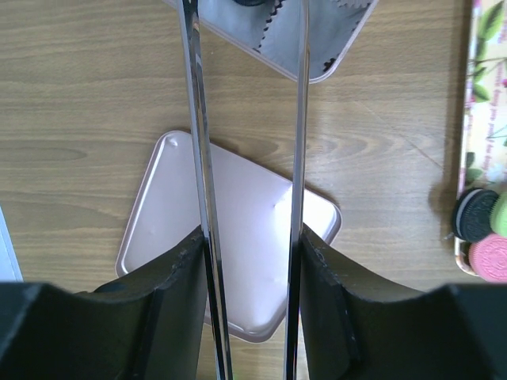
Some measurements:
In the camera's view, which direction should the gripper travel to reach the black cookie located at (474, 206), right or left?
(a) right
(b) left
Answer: (a) right
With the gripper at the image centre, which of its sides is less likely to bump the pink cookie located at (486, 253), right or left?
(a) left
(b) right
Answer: (a) left
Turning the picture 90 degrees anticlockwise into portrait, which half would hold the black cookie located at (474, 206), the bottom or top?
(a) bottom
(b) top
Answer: (b) top
